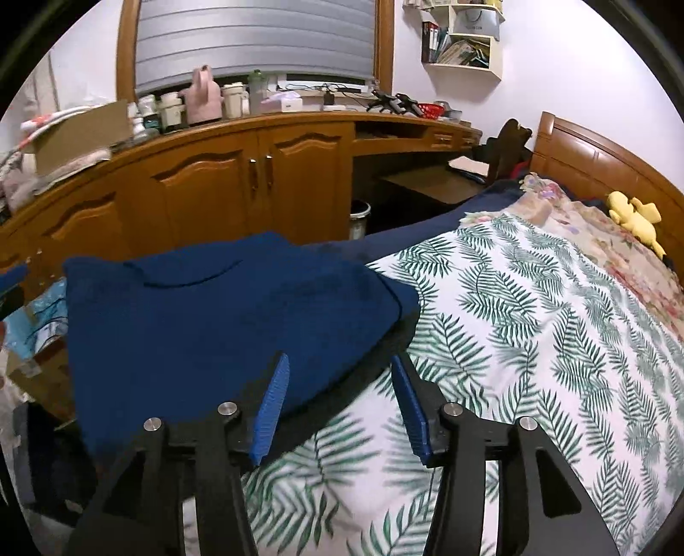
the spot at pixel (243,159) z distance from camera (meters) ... 0.653
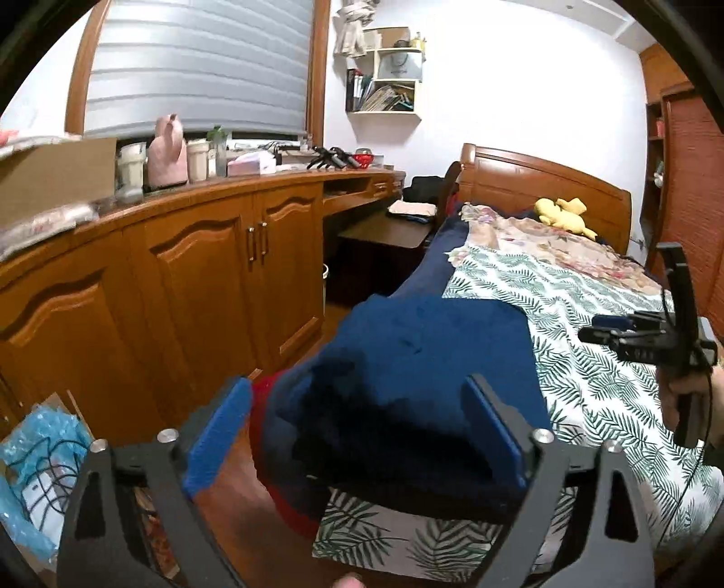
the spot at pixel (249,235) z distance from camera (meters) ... 0.696
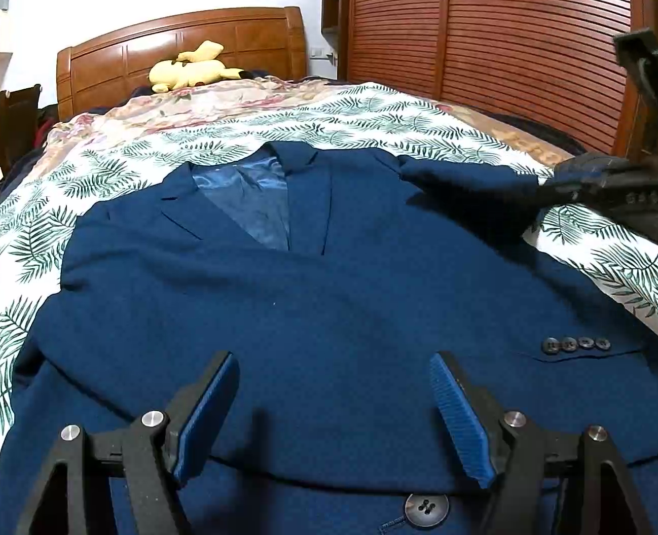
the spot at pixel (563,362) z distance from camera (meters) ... 0.147
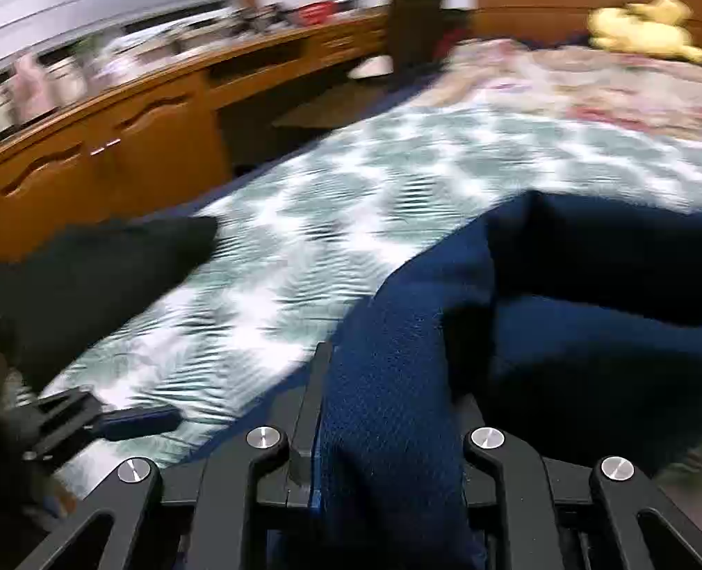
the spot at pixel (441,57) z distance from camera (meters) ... 1.618
